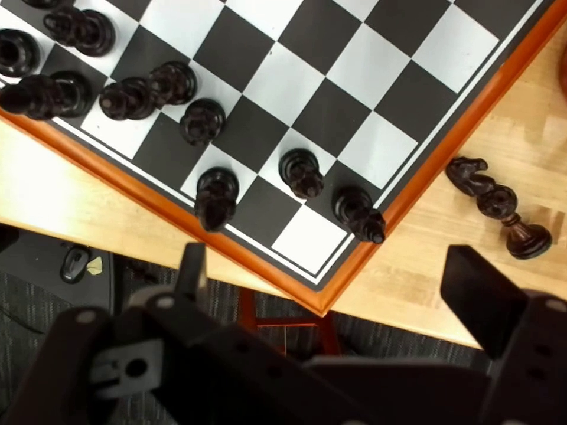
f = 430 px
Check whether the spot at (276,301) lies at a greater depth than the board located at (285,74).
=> yes
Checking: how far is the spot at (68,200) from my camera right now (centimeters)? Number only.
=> 31.8
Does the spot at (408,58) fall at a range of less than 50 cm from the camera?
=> yes
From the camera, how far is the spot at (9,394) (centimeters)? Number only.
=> 146.7
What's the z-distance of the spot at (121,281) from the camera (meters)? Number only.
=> 1.297
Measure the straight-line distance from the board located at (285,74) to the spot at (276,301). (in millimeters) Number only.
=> 1156
